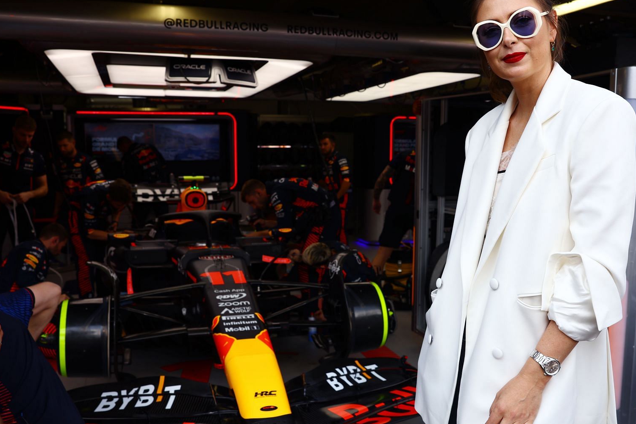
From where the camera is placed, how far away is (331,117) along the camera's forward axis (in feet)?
42.3

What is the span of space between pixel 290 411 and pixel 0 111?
7449 millimetres

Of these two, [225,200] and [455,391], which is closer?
[455,391]

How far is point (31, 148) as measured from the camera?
867 centimetres

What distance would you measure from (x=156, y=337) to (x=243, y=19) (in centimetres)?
211

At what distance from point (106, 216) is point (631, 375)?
14.7 ft

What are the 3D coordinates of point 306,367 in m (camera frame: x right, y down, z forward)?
(-0.07, 1.01, 4.08)

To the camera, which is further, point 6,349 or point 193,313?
point 193,313

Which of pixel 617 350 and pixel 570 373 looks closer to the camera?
pixel 570 373

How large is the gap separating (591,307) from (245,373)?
6.26 ft

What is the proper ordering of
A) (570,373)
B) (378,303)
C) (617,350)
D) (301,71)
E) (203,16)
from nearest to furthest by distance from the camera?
(570,373) → (617,350) → (378,303) → (203,16) → (301,71)

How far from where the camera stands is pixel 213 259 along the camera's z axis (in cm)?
362

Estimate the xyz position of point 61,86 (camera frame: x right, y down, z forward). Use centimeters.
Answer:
(-311, -152, 786)

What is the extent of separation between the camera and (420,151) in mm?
4273

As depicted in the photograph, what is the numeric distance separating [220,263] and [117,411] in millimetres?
1234

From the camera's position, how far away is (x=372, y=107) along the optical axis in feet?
42.7

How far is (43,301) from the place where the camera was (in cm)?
311

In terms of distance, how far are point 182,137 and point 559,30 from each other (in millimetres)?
9568

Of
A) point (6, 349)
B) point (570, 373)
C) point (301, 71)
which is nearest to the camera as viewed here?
point (570, 373)

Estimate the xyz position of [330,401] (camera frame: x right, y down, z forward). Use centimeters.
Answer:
(5, 80, 262)

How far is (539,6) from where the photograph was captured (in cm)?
111

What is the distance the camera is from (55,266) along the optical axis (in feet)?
25.3

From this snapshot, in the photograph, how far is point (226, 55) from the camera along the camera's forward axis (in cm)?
446
